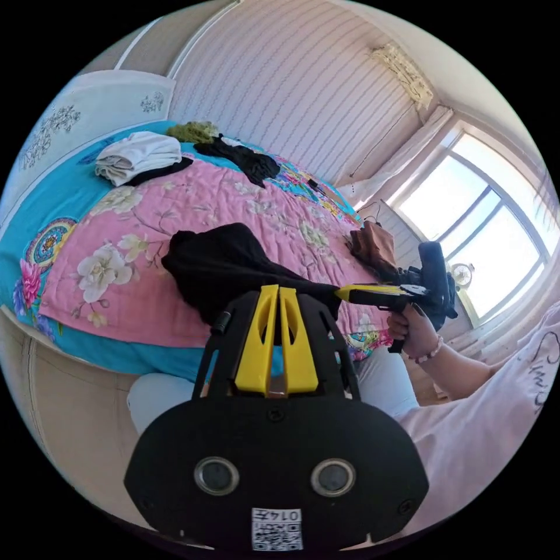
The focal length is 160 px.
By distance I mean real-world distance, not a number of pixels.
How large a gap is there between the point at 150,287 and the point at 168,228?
0.169m

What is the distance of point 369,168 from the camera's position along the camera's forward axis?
189.6 centimetres

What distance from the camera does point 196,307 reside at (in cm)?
28.7

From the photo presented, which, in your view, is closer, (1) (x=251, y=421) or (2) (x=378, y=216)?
(1) (x=251, y=421)

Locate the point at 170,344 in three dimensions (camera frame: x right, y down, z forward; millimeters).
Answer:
(-202, 106, 245)

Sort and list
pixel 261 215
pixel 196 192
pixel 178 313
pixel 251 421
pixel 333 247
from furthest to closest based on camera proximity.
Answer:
pixel 333 247, pixel 261 215, pixel 196 192, pixel 178 313, pixel 251 421

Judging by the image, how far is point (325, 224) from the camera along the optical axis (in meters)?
0.904

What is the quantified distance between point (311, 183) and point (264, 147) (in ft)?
2.805

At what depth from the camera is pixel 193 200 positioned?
447 mm

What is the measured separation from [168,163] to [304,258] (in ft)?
2.222

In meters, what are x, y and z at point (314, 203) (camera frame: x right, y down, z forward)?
(0.228, -0.586, 1.075)

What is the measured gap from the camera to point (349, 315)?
1.767ft

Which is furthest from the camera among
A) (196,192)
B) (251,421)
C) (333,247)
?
(333,247)

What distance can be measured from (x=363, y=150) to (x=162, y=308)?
107.61 inches

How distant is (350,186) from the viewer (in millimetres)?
1991

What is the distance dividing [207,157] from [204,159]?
0.059 meters

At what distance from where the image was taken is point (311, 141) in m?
1.550

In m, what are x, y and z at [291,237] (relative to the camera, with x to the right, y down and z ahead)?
(0.037, -0.190, 0.634)

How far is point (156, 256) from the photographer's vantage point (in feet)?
0.946

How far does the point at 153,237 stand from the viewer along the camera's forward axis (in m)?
0.303

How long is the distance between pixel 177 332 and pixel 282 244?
0.430 m

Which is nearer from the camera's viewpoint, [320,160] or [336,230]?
[336,230]

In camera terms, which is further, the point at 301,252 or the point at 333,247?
the point at 333,247
